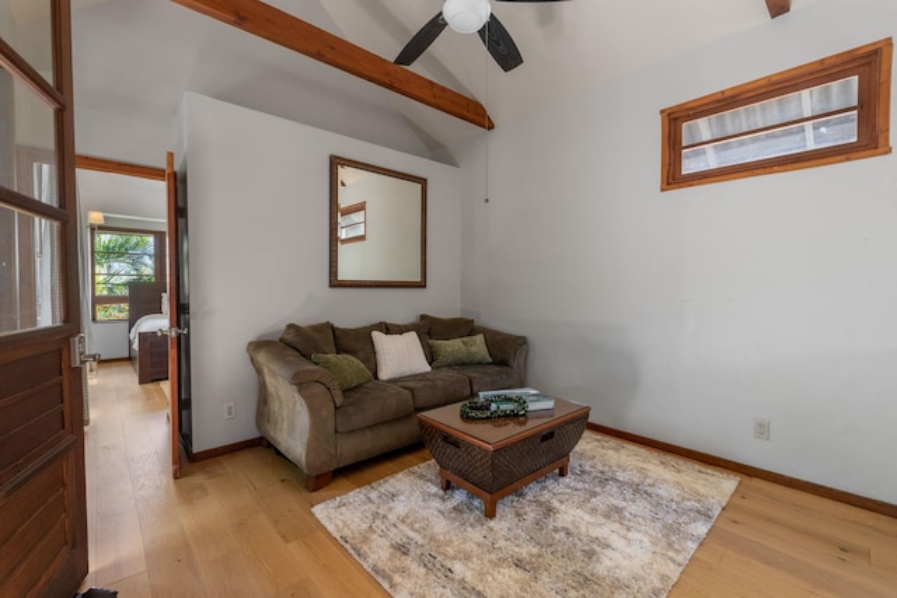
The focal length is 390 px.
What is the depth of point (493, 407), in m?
2.21
